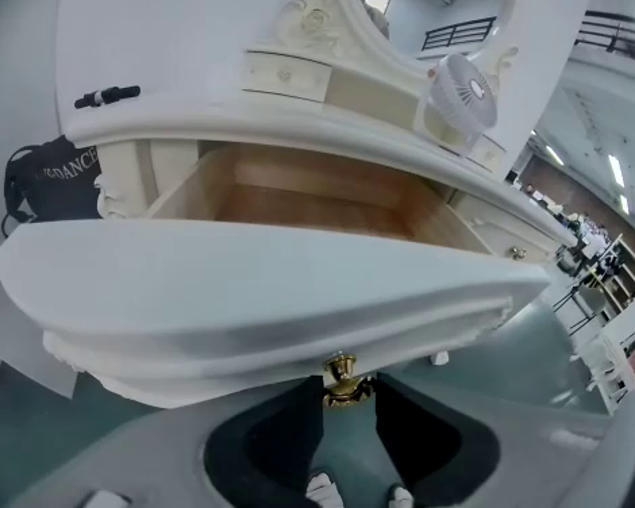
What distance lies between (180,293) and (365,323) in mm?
80

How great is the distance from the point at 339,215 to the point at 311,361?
243 mm

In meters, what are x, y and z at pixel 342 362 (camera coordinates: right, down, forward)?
(0.012, 0.059, 0.100)

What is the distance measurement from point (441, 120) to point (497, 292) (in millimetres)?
313

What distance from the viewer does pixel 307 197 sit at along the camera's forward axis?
12.85 inches

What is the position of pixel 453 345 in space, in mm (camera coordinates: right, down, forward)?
(102, 69, 123)

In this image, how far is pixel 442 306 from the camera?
0.099 metres

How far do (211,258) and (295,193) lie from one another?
0.266 m

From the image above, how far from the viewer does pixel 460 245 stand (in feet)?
0.707

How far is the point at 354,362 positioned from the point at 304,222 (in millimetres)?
208

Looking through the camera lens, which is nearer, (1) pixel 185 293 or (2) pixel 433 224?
(1) pixel 185 293

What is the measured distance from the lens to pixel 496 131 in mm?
499

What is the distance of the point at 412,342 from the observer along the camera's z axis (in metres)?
0.113

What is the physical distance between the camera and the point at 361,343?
0.101 metres

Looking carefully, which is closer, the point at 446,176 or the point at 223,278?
the point at 223,278

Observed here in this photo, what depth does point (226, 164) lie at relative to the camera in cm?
26.0

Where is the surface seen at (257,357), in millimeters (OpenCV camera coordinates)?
(-29, 46, 87)

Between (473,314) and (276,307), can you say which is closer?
(276,307)

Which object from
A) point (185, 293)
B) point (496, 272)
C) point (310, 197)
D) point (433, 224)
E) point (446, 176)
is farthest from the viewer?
point (310, 197)

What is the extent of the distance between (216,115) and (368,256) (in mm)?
167

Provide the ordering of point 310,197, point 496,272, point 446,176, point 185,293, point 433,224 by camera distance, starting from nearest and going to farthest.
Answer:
point 185,293 < point 496,272 < point 446,176 < point 433,224 < point 310,197

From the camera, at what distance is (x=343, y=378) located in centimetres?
9.6

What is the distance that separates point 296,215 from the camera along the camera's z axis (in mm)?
287
